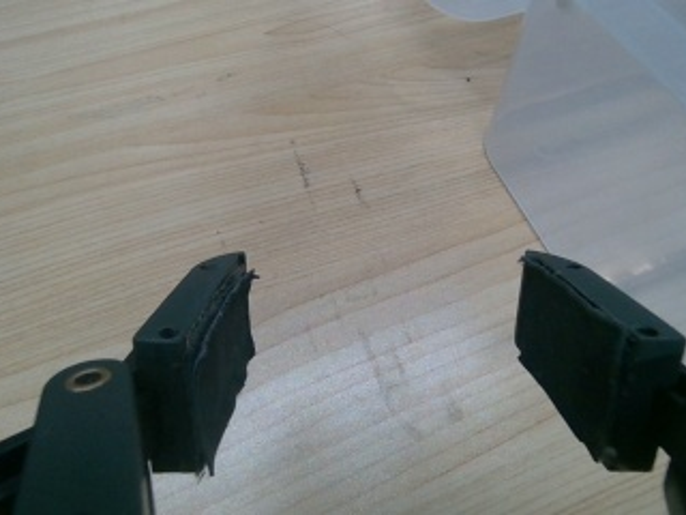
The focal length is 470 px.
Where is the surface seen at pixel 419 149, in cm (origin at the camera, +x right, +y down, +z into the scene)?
(3.6, -5.2, 22.2)

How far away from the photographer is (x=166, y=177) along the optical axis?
0.21 m

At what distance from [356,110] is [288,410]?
14.8cm

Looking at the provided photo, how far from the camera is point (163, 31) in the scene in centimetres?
26.1

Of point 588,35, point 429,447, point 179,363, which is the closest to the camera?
point 179,363

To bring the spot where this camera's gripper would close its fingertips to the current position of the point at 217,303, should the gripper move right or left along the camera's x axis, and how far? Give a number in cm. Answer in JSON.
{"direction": "left", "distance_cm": 3.1}

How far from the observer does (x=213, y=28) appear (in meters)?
0.26

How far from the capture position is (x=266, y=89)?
241 mm

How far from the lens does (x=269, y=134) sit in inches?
8.93

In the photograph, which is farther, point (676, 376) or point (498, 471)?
point (498, 471)

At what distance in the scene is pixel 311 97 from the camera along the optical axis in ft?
0.78

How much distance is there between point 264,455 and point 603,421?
0.388 ft

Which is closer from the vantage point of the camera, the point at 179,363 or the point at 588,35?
the point at 179,363

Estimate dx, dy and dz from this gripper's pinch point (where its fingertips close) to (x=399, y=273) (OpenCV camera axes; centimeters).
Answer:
(1.5, -0.1, 7.9)

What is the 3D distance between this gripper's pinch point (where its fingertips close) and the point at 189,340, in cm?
5.3

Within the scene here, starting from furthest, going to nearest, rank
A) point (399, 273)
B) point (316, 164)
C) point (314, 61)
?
point (314, 61)
point (316, 164)
point (399, 273)

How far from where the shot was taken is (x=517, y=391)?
6.71 inches

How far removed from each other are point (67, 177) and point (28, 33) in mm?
113

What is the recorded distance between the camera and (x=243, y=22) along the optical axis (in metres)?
0.27

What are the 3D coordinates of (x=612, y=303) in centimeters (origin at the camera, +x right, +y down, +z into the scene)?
(4.5, 0.8, 7.8)

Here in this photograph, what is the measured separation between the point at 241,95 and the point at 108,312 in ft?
0.41

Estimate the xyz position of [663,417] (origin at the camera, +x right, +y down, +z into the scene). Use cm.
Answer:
(4.9, 2.4, 7.1)

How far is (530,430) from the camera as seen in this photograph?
164 mm

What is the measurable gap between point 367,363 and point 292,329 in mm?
32

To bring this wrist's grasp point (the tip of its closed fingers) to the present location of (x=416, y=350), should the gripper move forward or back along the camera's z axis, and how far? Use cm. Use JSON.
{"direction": "forward", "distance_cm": 6.4}

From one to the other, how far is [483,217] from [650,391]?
0.461ft
